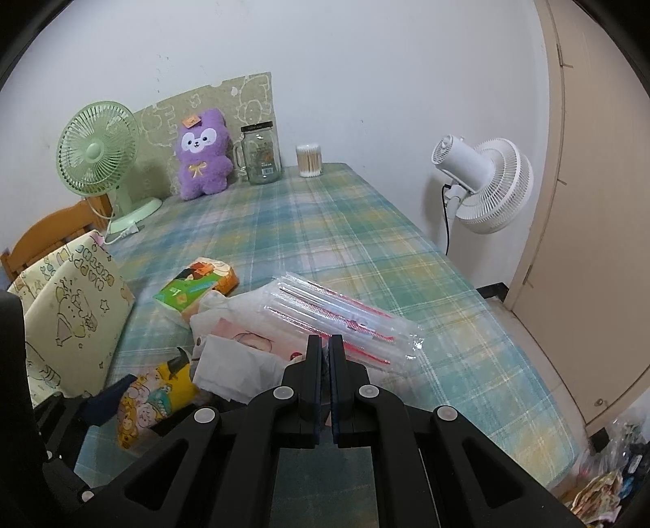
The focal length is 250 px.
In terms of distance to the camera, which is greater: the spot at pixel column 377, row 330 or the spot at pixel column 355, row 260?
The spot at pixel column 355, row 260

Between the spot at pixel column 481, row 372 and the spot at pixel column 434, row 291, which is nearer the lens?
The spot at pixel column 481, row 372

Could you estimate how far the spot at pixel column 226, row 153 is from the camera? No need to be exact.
0.52 meters

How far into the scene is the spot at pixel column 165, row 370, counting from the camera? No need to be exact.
0.13 meters

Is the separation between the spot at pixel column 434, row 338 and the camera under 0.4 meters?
Yes

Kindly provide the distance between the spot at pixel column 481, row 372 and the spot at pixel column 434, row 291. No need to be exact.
0.09 meters

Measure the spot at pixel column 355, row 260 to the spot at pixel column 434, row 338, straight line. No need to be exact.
0.12 meters

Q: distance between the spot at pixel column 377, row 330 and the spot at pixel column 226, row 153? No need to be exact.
0.56 meters

